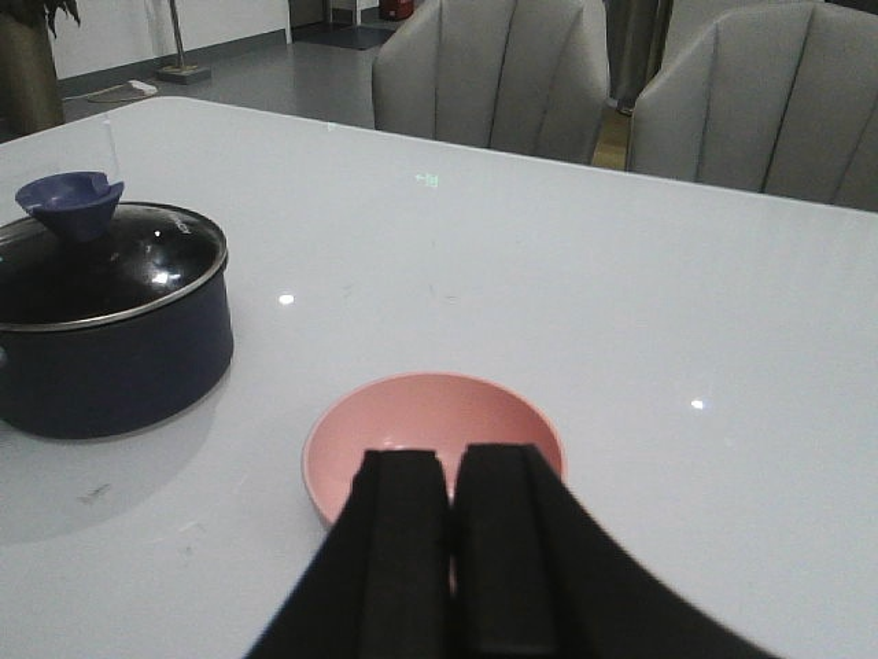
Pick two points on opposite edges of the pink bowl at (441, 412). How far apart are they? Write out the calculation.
Actual size: about 13.5 cm
Edges: (304, 461), (540, 414)
Size in the image = sqrt((540 - 304)^2 + (461 - 414)^2) = 241 px
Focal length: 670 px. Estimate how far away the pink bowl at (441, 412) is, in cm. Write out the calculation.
Distance from the camera = focal length * actual size / size in the image = 670 * 13.5 / 241 = 37.5 cm
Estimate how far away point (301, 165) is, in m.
0.869
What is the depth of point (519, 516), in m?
0.094
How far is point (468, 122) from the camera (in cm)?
141.8
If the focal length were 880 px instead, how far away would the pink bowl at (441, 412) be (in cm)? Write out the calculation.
Distance from the camera = focal length * actual size / size in the image = 880 * 13.5 / 241 = 49.3 cm
